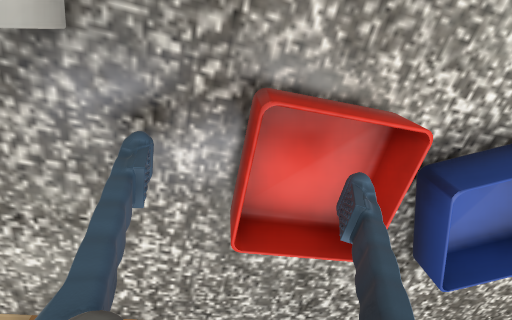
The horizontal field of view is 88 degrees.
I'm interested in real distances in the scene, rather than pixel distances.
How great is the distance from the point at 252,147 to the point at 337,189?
0.110 m

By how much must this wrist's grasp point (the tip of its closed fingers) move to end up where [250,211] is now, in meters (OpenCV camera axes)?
(-0.001, 0.038, 0.062)

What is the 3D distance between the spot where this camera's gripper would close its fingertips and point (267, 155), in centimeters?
4.3

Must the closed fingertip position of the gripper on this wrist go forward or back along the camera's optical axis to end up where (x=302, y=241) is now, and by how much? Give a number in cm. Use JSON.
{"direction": "forward", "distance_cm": 5.0}

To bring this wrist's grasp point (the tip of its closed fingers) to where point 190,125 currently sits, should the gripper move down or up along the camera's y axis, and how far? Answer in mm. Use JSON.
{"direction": "up", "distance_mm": 35}

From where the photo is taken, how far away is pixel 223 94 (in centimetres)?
19.4

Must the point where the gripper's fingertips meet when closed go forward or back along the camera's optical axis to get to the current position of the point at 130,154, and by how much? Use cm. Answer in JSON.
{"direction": "back", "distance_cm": 3.3}

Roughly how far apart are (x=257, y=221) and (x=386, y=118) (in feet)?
0.442

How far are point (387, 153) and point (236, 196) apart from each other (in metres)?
0.128

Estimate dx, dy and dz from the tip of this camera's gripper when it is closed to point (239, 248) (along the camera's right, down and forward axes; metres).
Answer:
(-0.009, 0.059, 0.027)

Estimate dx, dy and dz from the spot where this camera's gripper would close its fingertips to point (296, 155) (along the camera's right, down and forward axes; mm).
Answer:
(37, -12, 42)

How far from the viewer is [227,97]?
7.67 inches

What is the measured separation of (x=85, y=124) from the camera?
0.193 metres

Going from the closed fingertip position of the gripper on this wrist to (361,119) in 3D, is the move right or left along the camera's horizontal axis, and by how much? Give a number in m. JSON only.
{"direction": "right", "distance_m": 0.069}

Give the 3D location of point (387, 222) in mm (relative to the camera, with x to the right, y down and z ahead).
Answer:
(102, 49, 205)

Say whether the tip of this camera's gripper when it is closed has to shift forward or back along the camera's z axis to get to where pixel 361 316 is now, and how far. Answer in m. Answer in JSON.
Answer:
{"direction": "back", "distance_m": 0.075}

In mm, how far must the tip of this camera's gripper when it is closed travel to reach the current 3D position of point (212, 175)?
56

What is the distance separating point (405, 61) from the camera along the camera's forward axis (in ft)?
0.642

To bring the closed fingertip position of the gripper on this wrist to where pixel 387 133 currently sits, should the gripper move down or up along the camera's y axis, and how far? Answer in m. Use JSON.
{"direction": "up", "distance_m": 0.030}

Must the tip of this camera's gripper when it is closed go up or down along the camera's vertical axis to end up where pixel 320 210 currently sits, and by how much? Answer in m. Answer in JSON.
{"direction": "down", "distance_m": 0.038}
